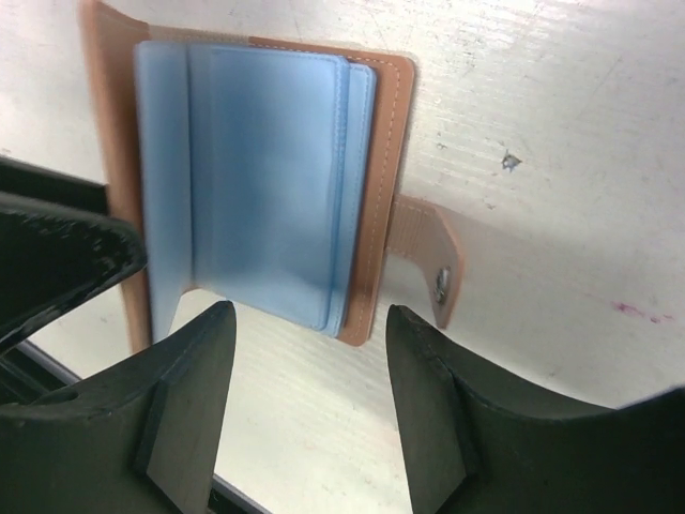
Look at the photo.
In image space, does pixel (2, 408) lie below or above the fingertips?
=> below
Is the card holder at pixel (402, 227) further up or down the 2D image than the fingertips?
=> up
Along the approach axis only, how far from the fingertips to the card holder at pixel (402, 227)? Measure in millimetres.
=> approx. 25 mm
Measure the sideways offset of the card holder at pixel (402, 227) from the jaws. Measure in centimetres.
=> right: 3.1 cm
